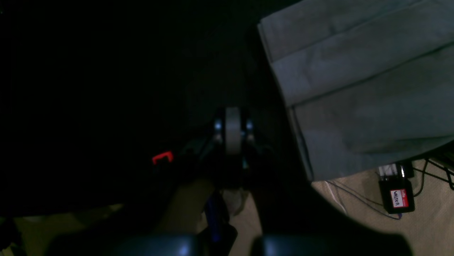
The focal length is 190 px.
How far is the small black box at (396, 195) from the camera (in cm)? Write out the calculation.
True size ≈ 13.4 cm
Edge pixels: (394, 178), (399, 213)
Size in pixels = √((399 − 394)² + (213 − 178)²) = 35 px
Distance = focal length × true size ÷ size in pixels = 190 × 13.4 ÷ 35 = 72.7 cm
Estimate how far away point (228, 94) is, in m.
0.224
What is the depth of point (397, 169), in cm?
75.9
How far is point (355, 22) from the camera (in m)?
0.171
